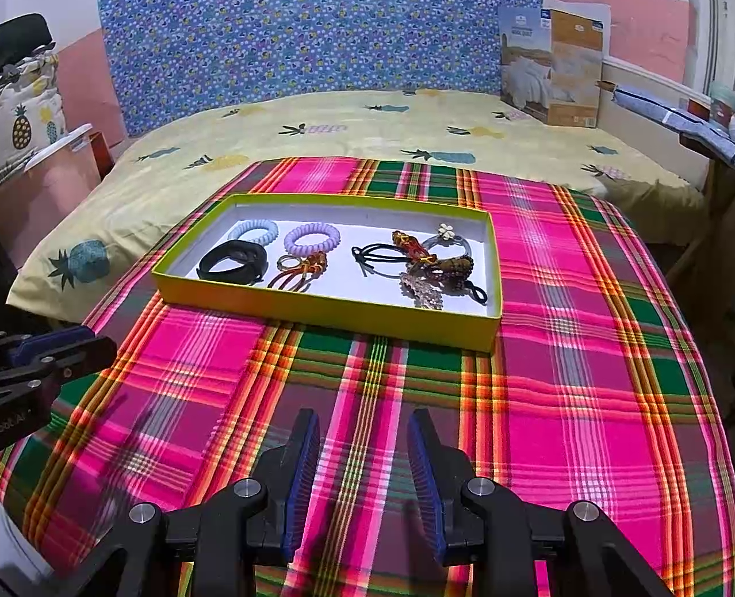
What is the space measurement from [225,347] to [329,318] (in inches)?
3.16

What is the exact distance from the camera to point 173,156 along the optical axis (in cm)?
88.0

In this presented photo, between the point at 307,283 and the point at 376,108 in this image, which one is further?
the point at 376,108

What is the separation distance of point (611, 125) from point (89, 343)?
1.73 m

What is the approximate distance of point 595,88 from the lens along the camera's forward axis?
1.07m

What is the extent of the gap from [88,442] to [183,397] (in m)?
0.08

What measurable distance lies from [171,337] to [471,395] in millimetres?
229

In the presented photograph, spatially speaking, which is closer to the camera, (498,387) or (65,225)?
(498,387)

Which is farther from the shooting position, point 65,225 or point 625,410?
point 65,225

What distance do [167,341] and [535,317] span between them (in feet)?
0.96

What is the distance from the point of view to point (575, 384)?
0.21 meters

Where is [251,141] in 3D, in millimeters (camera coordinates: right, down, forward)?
(-321, -449, 895)

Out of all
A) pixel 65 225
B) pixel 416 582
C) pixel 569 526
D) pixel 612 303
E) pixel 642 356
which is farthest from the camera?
pixel 65 225

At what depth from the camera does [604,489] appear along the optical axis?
0.15 meters

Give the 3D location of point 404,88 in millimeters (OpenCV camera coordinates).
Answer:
(165, -944, 1379)

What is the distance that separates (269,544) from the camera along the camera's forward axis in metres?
0.06

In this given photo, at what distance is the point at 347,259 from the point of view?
316 millimetres

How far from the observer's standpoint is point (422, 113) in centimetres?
112.7

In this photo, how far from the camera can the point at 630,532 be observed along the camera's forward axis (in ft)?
0.42

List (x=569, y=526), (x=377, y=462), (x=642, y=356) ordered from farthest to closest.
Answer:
(x=642, y=356) → (x=377, y=462) → (x=569, y=526)

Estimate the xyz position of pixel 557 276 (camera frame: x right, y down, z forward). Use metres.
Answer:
(0.180, -0.024, 0.301)

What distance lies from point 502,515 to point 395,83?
5.379 ft

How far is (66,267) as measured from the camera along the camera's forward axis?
1.755 ft
